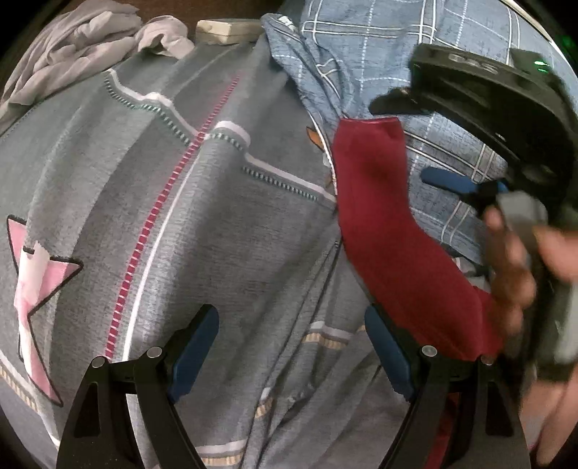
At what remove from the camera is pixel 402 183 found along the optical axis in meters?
0.258

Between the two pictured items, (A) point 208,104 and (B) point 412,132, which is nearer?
(A) point 208,104

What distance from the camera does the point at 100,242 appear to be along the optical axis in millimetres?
95

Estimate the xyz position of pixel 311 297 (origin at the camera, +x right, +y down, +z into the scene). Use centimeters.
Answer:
(2.1, 5.1, 21.1)

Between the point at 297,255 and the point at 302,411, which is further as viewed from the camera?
the point at 297,255

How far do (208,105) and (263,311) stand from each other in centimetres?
17.8

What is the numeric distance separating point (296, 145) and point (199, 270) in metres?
0.167

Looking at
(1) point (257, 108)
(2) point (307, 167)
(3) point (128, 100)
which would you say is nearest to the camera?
(3) point (128, 100)

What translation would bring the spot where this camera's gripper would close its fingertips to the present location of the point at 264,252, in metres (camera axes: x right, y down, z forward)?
(-0.020, -0.028, 0.054)

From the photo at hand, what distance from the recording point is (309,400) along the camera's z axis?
13.8 centimetres

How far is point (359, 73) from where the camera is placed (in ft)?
0.770

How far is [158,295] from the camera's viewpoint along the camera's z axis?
106mm

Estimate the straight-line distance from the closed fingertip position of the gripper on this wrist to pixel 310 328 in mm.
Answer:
79

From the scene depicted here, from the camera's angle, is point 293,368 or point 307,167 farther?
point 307,167

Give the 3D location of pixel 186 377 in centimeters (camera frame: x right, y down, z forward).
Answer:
(-3.9, 5.1, 6.8)

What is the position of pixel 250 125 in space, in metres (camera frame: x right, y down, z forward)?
(-0.034, -0.102, 0.172)

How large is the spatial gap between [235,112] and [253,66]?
0.088 metres

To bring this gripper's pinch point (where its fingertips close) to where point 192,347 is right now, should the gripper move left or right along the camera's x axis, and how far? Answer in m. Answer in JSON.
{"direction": "left", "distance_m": 0.040}

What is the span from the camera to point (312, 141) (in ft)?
0.809

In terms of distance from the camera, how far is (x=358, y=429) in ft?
0.421

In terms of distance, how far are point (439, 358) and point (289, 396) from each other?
0.126m

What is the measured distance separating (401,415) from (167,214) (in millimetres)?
240

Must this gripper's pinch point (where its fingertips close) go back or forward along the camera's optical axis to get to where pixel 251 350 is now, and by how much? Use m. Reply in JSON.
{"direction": "forward", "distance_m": 0.030}

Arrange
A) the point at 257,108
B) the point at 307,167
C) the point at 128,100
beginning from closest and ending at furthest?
the point at 128,100 < the point at 257,108 < the point at 307,167

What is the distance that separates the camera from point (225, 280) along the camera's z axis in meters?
0.151

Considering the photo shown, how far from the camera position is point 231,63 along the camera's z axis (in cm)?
17.7

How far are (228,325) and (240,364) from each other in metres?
0.033
